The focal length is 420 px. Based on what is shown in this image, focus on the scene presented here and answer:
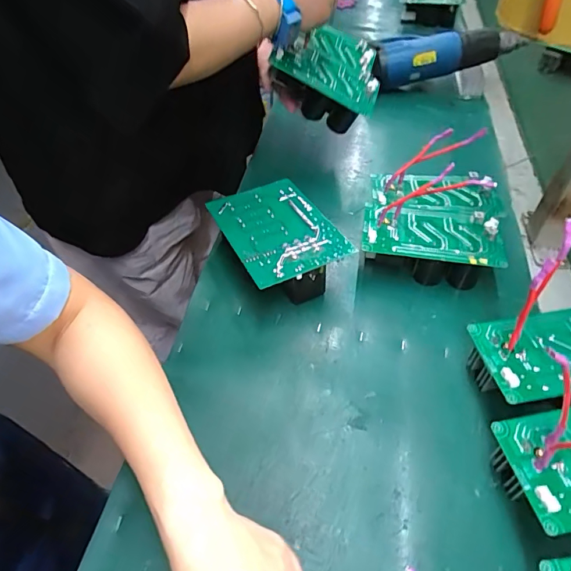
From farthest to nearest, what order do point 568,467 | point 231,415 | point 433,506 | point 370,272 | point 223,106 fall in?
point 223,106
point 370,272
point 231,415
point 433,506
point 568,467

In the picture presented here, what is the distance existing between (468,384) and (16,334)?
39.2 cm

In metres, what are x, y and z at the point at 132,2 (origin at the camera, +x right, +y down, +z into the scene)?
(-0.123, -0.227, 0.336)

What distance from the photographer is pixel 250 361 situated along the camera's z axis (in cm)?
42.9

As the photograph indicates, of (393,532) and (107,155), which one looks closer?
(393,532)

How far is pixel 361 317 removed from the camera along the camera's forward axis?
1.544ft

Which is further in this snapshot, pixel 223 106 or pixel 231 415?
pixel 223 106

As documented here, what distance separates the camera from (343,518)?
342mm

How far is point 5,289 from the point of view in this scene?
10.29 inches

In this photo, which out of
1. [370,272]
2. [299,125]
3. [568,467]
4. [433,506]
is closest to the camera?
[568,467]

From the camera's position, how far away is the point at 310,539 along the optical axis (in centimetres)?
33.2

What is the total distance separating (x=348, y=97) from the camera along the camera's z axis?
1.832ft

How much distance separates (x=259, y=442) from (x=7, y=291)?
23.8 cm

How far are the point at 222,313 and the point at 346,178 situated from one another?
1.010 ft

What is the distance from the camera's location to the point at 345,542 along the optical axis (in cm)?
33.1

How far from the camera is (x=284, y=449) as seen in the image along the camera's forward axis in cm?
37.6

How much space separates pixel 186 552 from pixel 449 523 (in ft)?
0.690

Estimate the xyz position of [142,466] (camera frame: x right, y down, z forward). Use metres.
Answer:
(-0.097, 0.123, 0.284)

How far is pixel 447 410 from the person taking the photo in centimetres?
39.7

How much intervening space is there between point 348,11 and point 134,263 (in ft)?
2.790

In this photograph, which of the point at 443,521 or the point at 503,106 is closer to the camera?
the point at 443,521

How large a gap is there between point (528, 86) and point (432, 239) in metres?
0.654

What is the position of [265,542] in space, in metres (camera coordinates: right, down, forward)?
(-0.014, 0.175, 0.285)
